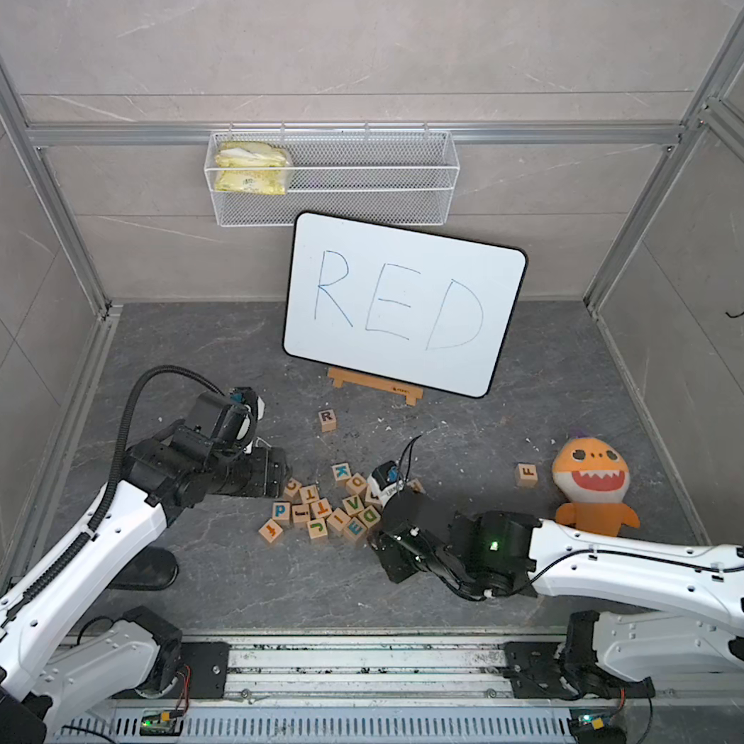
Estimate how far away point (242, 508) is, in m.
0.915
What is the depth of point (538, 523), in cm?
55.0
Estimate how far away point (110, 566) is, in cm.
47.5
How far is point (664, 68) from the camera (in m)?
0.871
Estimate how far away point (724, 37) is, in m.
0.832
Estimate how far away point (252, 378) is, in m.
1.099
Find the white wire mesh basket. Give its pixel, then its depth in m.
(262, 176), 0.888 m
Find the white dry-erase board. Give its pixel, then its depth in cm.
(369, 298), 98.1 cm
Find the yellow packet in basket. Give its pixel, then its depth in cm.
(252, 169), 88.8 cm
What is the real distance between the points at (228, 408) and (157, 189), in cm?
62.8
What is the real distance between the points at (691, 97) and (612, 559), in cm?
84.5
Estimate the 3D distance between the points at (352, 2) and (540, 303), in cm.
78.0
